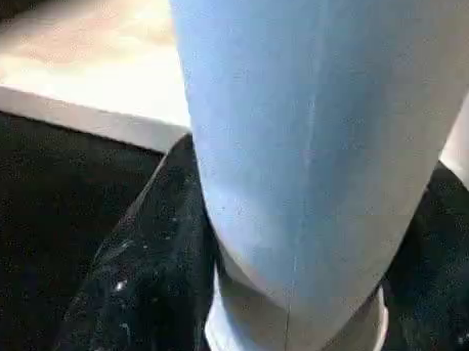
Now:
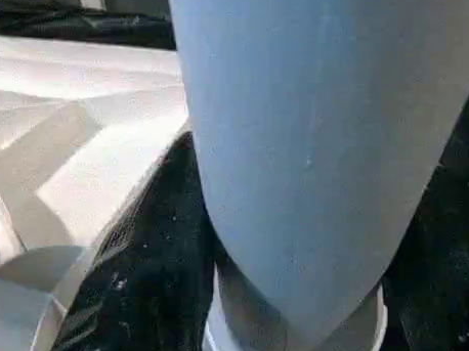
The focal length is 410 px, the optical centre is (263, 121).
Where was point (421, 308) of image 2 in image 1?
on the gripper
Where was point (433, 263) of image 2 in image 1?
on the gripper
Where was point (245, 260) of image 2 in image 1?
moved
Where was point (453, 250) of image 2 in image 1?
on the gripper
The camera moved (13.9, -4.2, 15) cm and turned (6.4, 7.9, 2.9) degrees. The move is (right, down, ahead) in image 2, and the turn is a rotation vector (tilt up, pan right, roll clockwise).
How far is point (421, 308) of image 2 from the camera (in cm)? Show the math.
Same point in image 1: it moves with the camera, so can't triangulate
Estimated depth ≈ 7.0 cm
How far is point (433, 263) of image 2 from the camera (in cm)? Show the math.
Same point in image 1: it moves with the camera, so can't triangulate
Estimated depth ≈ 6.8 cm
